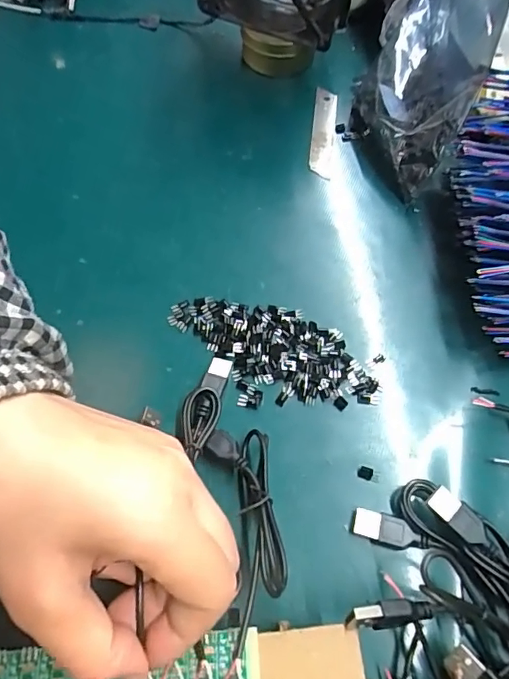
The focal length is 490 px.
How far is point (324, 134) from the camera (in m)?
0.393
